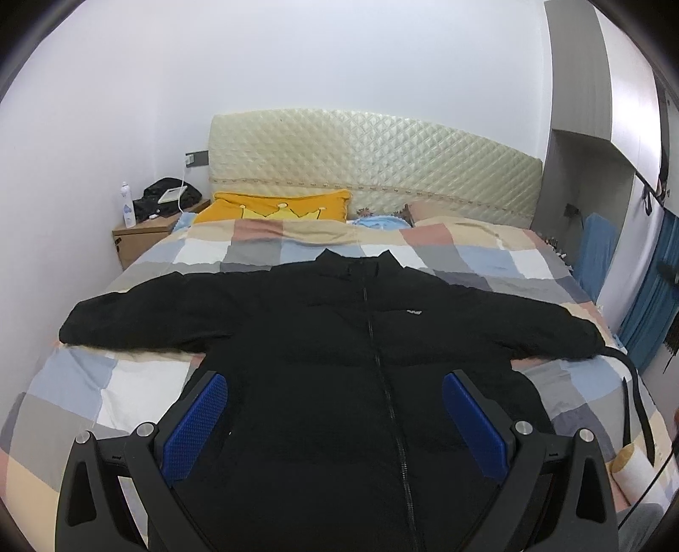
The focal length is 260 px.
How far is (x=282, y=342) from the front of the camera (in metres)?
0.430

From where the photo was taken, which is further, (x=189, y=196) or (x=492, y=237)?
(x=189, y=196)

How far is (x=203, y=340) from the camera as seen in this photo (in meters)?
0.415

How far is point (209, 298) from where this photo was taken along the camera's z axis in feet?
1.562

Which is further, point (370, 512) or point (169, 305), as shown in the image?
point (169, 305)

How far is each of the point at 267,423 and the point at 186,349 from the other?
0.226m

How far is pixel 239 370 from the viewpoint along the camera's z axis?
0.377 m

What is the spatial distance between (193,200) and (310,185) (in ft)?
2.093

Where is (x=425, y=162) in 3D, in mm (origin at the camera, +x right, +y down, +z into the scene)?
(413, -622, 1051)

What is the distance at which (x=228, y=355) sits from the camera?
400 mm

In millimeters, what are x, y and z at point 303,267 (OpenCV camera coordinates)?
(-79, -71, 625)

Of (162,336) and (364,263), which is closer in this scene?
(162,336)

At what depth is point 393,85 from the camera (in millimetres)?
916

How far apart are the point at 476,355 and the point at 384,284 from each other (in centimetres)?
26.4

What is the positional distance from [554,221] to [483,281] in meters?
1.063

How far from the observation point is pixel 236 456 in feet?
0.814

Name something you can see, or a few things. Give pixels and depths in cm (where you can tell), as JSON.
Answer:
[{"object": "checked bedspread", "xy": [85, 382]}, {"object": "yellow pillow", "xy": [275, 207], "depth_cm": 97.6}, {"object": "wooden nightstand", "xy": [144, 237], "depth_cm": 94.0}, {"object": "quilted cream headboard", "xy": [373, 165], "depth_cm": 108.1}, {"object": "large black zip-up jacket", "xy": [331, 339], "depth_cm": 44.4}, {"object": "black strap", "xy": [637, 403]}]

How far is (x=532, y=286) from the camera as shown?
0.753 m
